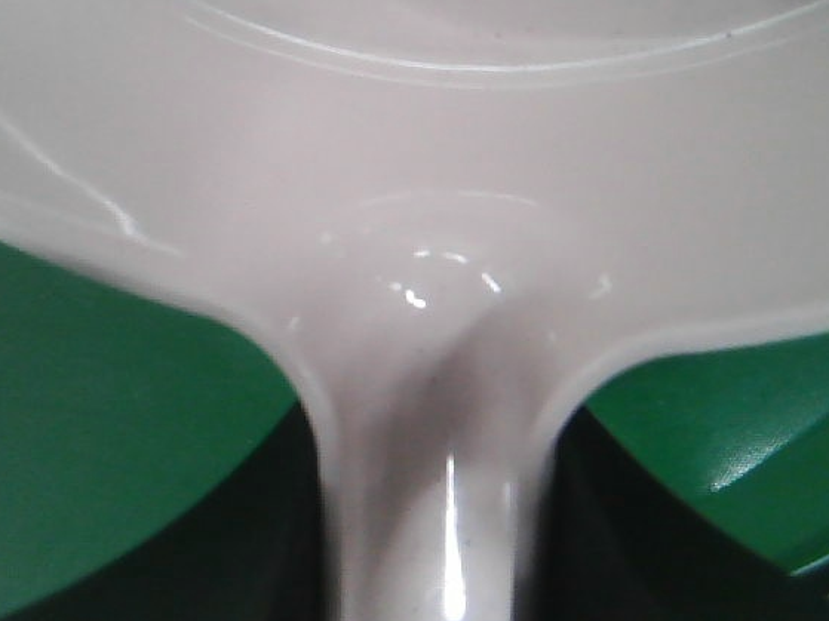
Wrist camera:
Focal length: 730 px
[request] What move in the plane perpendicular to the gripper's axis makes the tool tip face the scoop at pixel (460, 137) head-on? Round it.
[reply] right 0.00 m / up 0.04 m
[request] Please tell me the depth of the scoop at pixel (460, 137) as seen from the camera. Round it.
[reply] 0.12 m
